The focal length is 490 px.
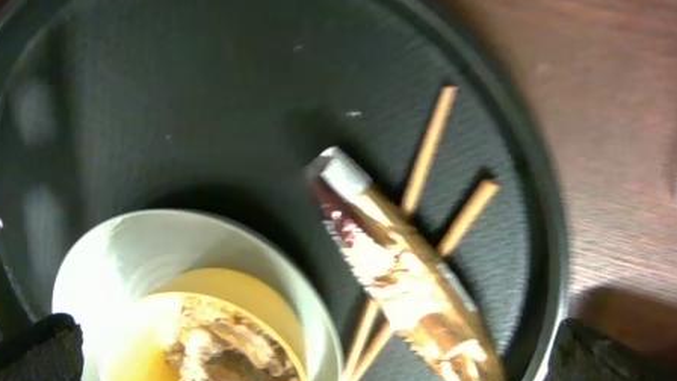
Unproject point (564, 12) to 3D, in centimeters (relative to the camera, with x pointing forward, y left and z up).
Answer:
(22.1, -10.1, 8.0)

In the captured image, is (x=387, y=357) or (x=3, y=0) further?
(x=387, y=357)

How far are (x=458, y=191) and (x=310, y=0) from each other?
119mm

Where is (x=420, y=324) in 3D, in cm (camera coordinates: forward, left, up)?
(25.6, -4.1, -6.8)

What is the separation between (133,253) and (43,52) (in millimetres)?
127

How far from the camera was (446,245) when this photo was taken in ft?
0.859

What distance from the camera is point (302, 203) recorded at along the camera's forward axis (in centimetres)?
27.0

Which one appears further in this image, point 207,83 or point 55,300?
point 55,300

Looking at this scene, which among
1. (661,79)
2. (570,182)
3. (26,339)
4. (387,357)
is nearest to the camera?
(26,339)

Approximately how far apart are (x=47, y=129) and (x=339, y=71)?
17.9 cm

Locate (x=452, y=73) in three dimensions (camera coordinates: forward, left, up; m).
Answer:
(0.232, -0.054, 0.055)

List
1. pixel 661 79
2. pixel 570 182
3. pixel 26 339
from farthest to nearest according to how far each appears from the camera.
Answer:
pixel 570 182 > pixel 661 79 > pixel 26 339

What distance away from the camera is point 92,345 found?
1.054 ft

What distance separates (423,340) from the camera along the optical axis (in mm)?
260

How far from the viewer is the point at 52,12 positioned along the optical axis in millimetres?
247

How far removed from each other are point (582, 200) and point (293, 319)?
0.161 m

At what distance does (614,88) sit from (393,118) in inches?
4.00

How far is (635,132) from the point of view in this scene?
0.234 metres

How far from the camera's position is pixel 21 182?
296 millimetres

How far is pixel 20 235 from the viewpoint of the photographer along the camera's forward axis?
0.312 meters

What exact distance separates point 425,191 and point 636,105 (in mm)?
104

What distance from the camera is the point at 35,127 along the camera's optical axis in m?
0.281

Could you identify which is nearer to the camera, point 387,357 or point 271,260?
point 271,260
